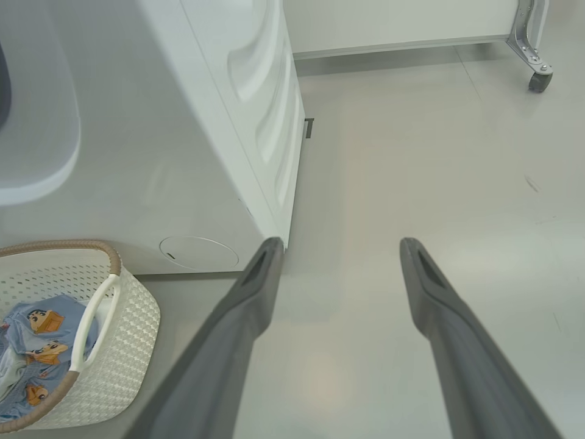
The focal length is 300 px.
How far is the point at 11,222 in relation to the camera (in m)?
0.42

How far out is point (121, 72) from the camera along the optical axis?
0.23 meters

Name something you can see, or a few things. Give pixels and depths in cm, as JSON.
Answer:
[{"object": "basket", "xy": [134, 329], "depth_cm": 42.2}]

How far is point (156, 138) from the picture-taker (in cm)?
28.2

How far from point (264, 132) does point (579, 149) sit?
65.5cm

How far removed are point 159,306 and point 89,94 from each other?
37.0cm

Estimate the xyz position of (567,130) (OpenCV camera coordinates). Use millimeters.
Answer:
(614, -201, 591)

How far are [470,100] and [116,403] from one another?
92.5cm

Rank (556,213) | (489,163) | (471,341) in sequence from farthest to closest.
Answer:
(489,163), (556,213), (471,341)

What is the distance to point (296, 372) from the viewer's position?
1.353 ft

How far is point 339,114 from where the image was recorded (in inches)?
30.30

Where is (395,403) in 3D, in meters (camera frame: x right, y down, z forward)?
(0.129, 0.233, 0.362)

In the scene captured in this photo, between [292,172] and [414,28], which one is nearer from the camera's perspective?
[292,172]

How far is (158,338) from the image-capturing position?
1.602 ft

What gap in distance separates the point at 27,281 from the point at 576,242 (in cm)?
89.5

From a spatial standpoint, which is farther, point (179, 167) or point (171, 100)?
point (179, 167)

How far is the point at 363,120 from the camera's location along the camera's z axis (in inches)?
29.11

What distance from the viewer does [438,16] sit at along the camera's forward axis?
29.06 inches
